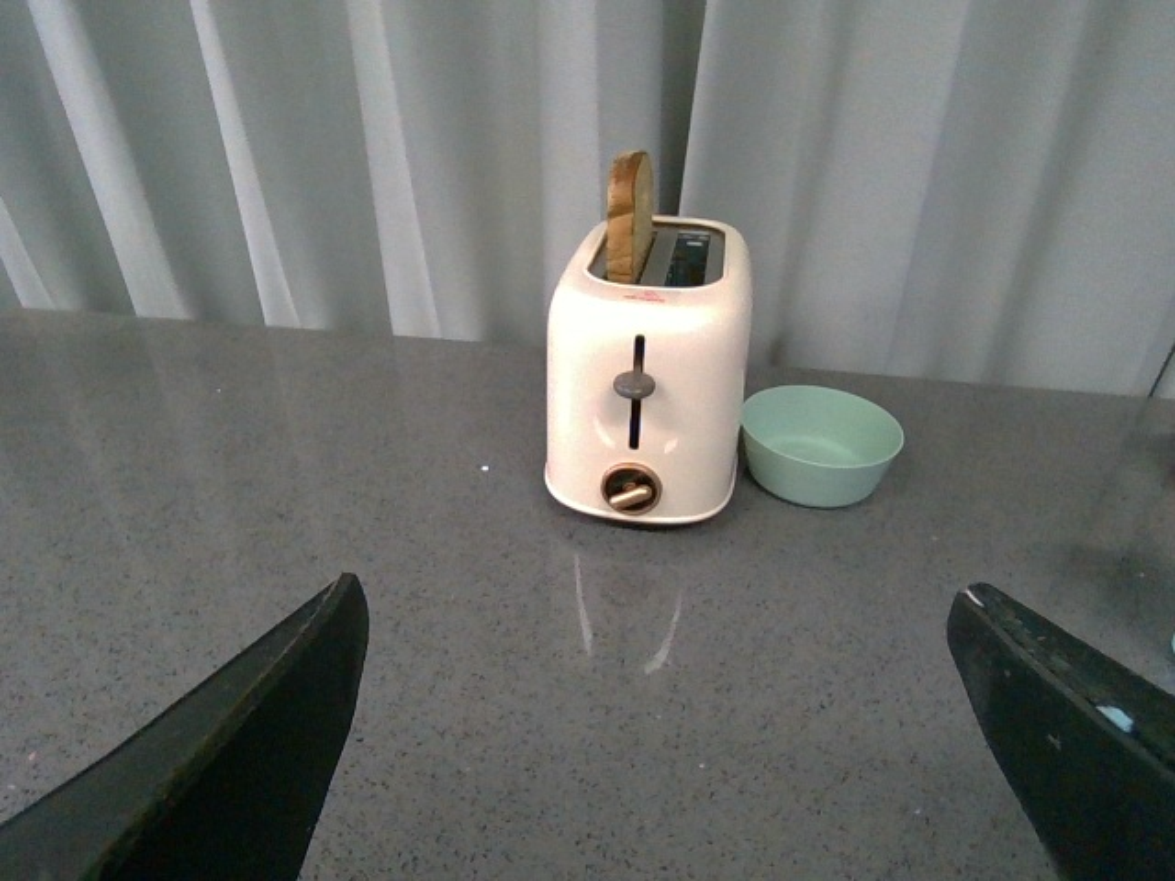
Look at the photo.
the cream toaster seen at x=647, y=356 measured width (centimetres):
12.0
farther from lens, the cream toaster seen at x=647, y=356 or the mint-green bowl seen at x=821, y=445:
mint-green bowl
